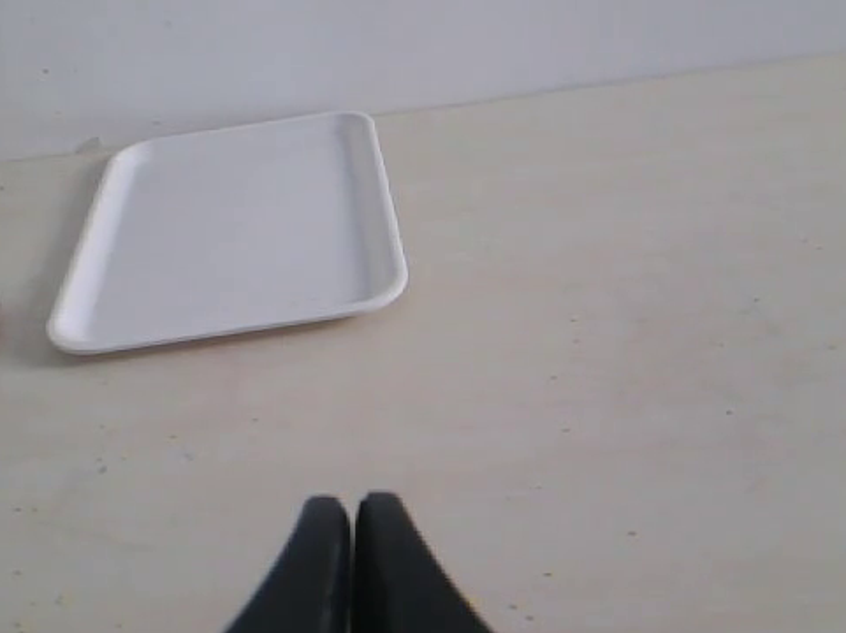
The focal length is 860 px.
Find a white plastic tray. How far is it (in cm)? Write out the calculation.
Location: (226, 231)
Edge pixels: (74, 254), (392, 207)
Apparent size = sqrt((392 - 74)**2 + (254 - 207)**2) = 321 px
True size ~ 19.5 cm
Depth = focal length * true size / apparent size = 860 * 19.5 / 321 = 52.2 cm
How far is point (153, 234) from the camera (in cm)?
55.1
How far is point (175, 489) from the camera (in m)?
0.372
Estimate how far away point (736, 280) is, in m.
0.440
